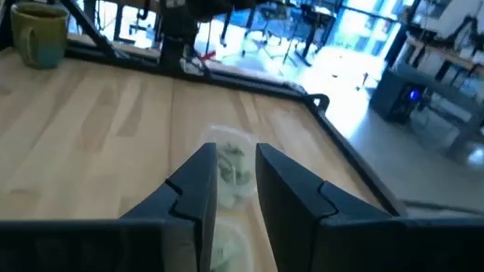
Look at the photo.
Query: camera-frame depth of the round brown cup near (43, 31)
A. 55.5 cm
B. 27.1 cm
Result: A. 55.5 cm
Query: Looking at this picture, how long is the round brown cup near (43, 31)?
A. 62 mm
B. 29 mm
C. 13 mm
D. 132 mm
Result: D. 132 mm
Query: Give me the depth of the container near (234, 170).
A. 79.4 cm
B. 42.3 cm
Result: B. 42.3 cm
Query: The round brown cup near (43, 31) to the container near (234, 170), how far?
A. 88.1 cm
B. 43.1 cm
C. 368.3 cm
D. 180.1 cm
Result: B. 43.1 cm
